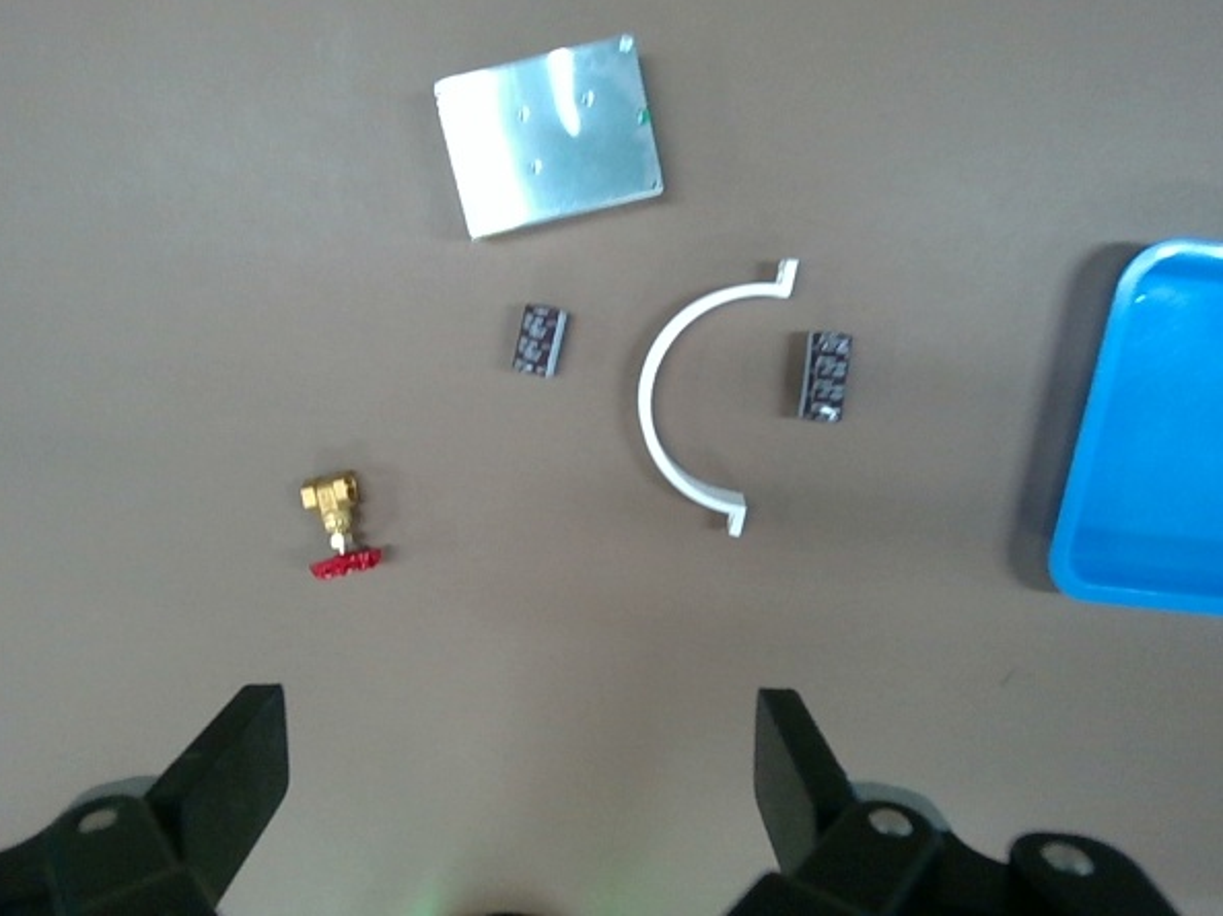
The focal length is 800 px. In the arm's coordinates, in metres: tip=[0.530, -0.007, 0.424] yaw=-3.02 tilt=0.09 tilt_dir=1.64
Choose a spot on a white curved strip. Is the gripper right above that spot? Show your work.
White curved strip: at (699, 492)
Where the gripper would land: (559, 409)
Gap right in the image ≈ 0.099 m
Gap up in the image ≈ -0.061 m
Image right, in the arm's axes = (cos(yaw), sin(yaw)) = (cos(-3.02), sin(-3.02)) = (-0.993, -0.121)
Image up, in the arm's axes = (-sin(yaw), cos(yaw)) = (0.121, -0.993)
Move = gap right × image right + gap up × image up = 0.099 × (-0.993, -0.121) + (-0.061) × (0.121, -0.993) = (-0.106, 0.049) m
New position = tip + move = (0.530, -0.007) + (-0.106, 0.049) = (0.424, 0.042) m
Length of the move = √((-0.106)² + 0.049²) = 0.117 m
Lined up (within 0.02 m)? 0.117 ≥ 0.02, so no
